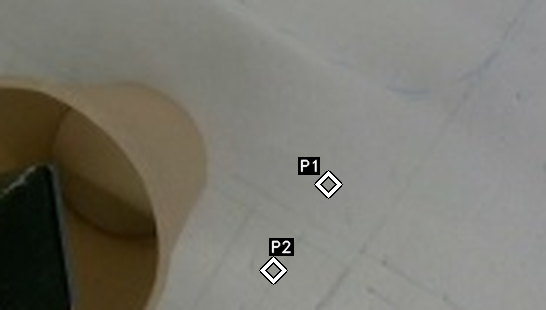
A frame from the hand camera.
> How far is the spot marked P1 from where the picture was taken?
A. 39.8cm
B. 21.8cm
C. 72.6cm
B
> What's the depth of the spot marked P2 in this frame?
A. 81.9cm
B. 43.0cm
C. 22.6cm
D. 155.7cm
C
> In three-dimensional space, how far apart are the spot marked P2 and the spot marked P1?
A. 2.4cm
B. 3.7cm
B
